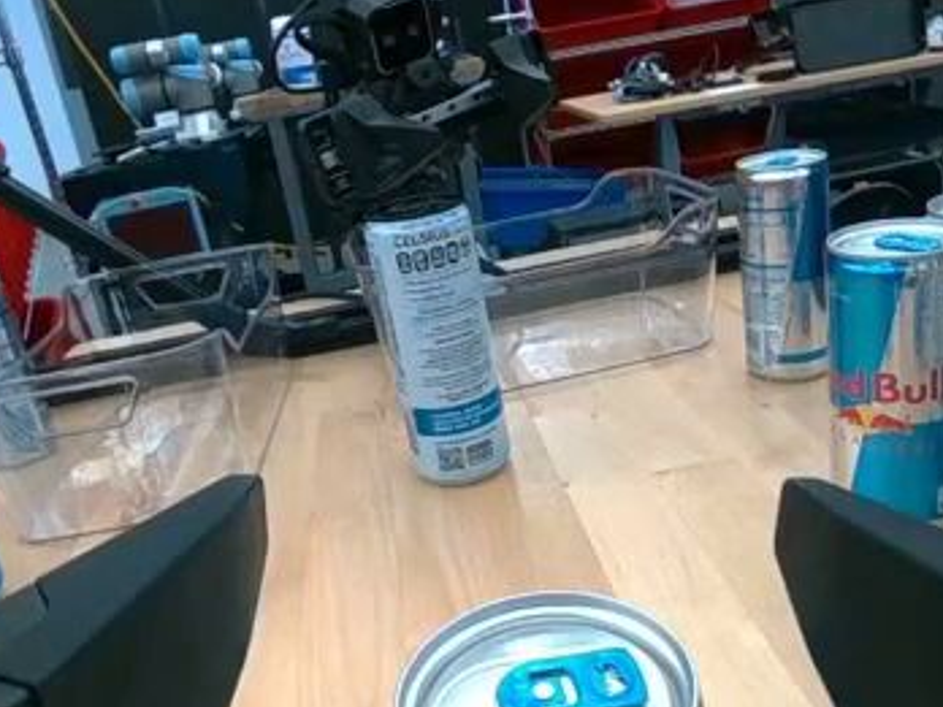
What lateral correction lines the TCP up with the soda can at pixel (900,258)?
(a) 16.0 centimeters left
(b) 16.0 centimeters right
(b) 16.0 centimeters right
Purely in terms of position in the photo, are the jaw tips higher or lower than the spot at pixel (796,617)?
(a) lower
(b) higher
(b) higher
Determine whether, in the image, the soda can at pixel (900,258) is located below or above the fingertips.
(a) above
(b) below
(a) above
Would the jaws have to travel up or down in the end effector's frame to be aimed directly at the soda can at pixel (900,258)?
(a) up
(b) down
(b) down
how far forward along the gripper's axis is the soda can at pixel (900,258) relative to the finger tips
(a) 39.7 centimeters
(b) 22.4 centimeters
(b) 22.4 centimeters
